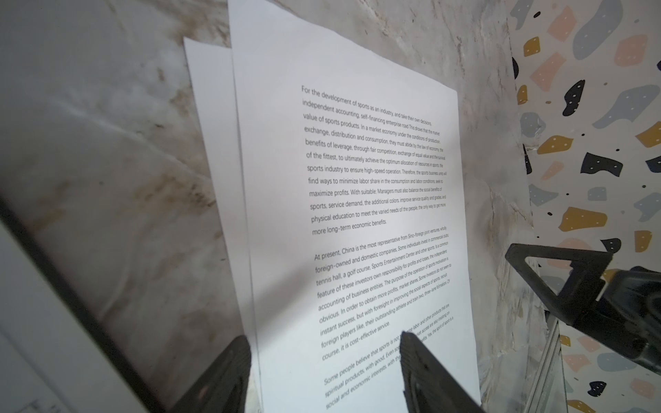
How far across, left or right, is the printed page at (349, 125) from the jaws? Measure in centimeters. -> About 1.7 centimeters to the right, I think.
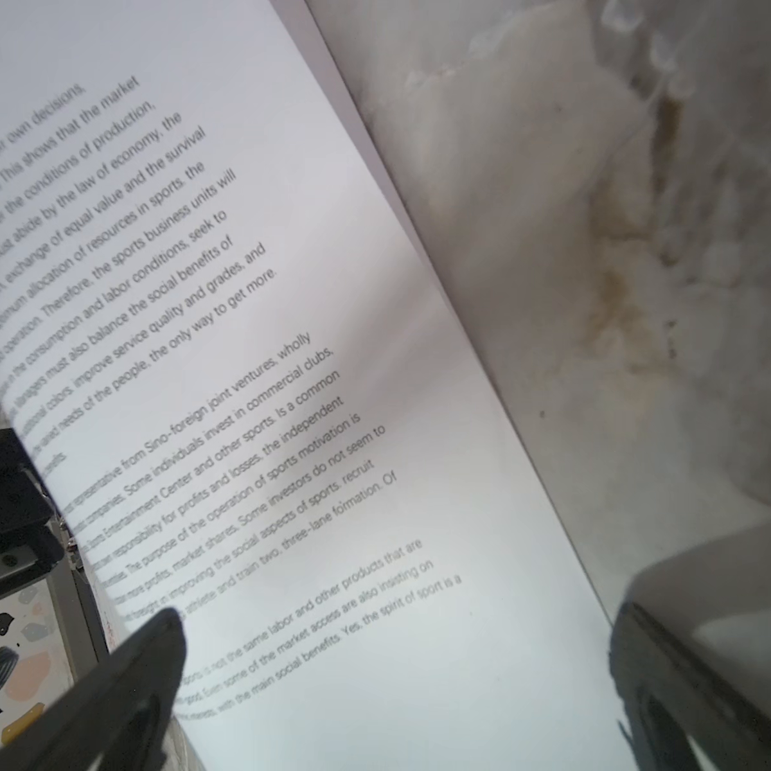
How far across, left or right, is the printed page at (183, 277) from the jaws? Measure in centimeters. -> About 6.1 centimeters to the left, I think.
